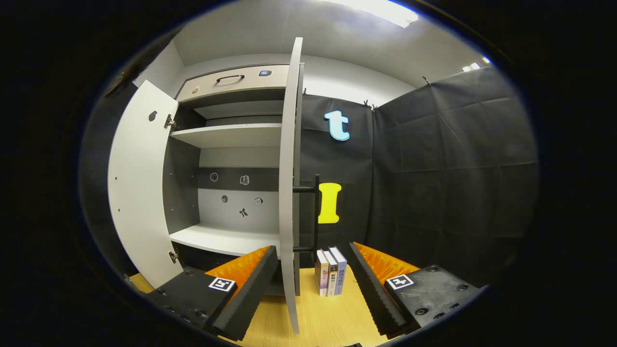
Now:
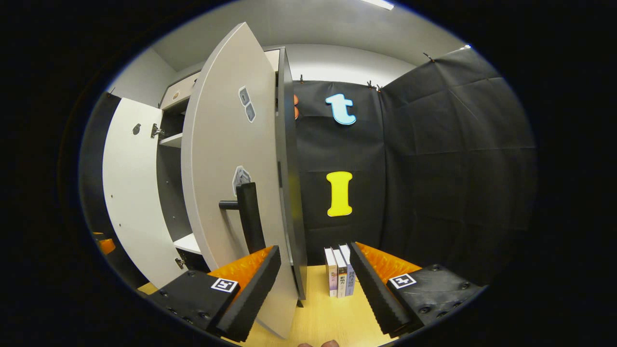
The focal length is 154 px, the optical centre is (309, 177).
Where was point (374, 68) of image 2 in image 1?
[374, 87]
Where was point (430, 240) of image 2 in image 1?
[411, 248]
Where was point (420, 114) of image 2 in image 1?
[408, 135]
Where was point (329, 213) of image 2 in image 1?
[319, 220]
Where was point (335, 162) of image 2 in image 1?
[327, 173]
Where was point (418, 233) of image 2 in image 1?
[400, 242]
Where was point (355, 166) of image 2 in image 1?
[344, 179]
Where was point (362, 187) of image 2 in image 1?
[349, 198]
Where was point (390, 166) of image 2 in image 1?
[376, 181]
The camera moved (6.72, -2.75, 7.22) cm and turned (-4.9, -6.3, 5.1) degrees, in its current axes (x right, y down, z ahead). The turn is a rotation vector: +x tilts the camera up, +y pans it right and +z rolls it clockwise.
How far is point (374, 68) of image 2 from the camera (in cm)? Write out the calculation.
Same point in image 1: (374, 87)
Lens distortion: too large to triangulate
Depth: about 112.3 cm
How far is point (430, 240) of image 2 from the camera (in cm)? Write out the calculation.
Same point in image 1: (411, 248)
Lens distortion: too large to triangulate
Depth: about 63.3 cm
